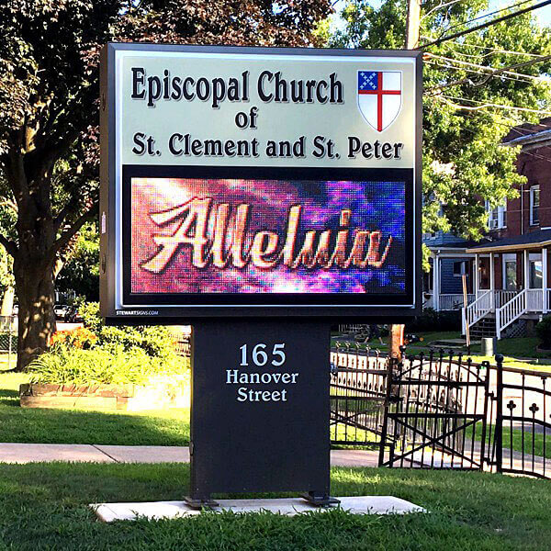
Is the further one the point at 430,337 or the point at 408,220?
the point at 430,337

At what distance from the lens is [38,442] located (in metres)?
12.6

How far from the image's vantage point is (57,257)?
30.0 meters

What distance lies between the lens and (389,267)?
24.5ft

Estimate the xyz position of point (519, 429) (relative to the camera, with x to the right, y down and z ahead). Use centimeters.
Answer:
(399, 252, 1644)

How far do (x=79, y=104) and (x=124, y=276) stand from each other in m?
15.3

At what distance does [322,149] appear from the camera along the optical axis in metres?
7.38

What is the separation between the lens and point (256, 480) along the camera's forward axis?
7387 millimetres

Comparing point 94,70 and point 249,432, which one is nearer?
point 249,432

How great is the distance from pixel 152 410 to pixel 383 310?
9540 millimetres

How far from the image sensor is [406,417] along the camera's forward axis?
11172 millimetres

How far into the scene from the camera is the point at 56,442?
1263 cm

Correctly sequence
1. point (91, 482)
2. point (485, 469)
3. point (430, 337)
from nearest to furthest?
point (91, 482)
point (485, 469)
point (430, 337)

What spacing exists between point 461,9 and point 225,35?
20.6 m

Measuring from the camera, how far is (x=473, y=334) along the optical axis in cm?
4272

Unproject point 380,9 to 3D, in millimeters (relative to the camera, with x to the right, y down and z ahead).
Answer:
(3877, -9803, 37000)

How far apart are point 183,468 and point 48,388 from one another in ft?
22.5

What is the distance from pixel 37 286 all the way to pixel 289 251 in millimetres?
17528

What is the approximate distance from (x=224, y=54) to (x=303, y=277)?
1722mm

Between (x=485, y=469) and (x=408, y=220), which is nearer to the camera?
(x=408, y=220)

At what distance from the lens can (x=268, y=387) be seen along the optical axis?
7496 mm

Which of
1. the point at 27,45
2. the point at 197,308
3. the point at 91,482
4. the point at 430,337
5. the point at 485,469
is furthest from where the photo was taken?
the point at 430,337

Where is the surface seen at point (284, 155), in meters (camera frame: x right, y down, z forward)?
(0.06, -0.87, 7.32)
